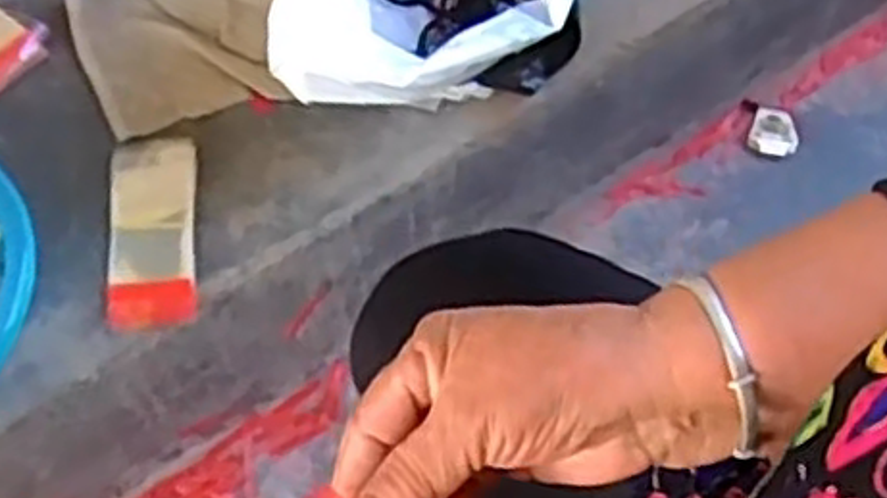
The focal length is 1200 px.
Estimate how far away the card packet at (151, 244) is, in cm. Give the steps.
Endpoints: (151, 139), (150, 328)
Real span ≈ 12.5 cm
Span in pixels = √((151 − 150)² + (328 − 139)²) = 189 px
Depth = focal length × real span ÷ span in pixels = 1200 × 12.5 ÷ 189 = 79.4 cm
